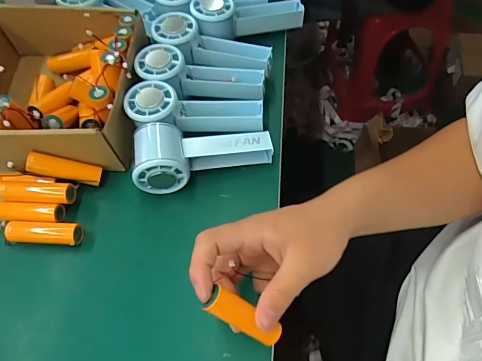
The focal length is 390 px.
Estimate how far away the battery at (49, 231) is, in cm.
40.5
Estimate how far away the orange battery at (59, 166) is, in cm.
41.9
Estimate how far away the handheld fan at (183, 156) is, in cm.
42.3
